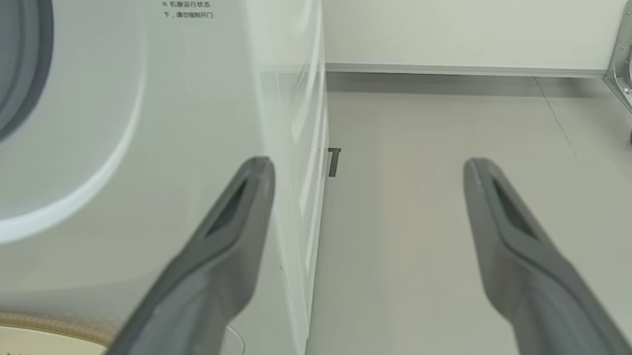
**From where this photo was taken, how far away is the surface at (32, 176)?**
0.39 m

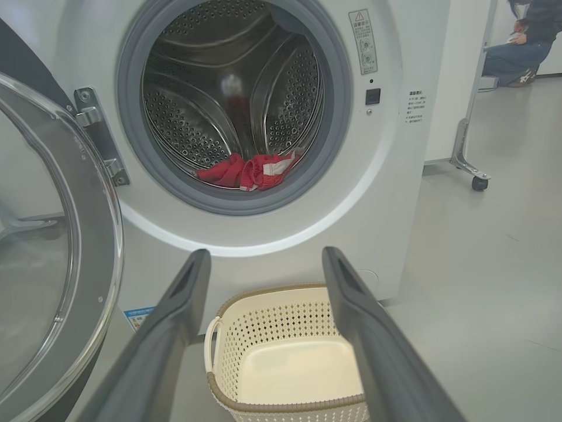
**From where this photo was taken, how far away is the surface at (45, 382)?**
0.21 m

